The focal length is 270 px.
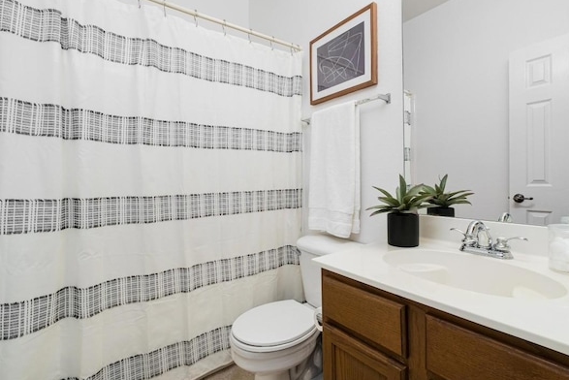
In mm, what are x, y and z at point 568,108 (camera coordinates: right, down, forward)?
(876, -253, 789)

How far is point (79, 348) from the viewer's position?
3.85ft

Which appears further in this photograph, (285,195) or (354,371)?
(285,195)

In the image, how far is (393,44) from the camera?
119cm

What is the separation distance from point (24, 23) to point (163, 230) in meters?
0.98

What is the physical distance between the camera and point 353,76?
1.35 metres

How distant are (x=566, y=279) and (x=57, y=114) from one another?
1816mm

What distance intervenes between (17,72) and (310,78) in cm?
134

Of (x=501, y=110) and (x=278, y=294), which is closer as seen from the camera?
(x=501, y=110)

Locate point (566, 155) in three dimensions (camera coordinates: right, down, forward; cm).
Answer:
(87, -11, 79)

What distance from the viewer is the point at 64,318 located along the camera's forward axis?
117 centimetres

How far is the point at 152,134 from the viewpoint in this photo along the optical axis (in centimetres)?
132

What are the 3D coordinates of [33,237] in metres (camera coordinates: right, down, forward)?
(-0.97, 0.18, 1.07)

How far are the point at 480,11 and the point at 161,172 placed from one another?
150cm

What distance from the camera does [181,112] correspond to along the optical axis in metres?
1.38

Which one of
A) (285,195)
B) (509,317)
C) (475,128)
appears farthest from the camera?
(285,195)

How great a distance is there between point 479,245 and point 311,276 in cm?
80

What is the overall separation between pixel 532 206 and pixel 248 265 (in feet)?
4.38

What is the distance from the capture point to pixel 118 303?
1.26 metres

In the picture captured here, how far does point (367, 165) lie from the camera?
1330mm

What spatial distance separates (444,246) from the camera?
40.1 inches

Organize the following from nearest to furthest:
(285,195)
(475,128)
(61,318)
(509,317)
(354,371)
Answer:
1. (509,317)
2. (354,371)
3. (475,128)
4. (61,318)
5. (285,195)
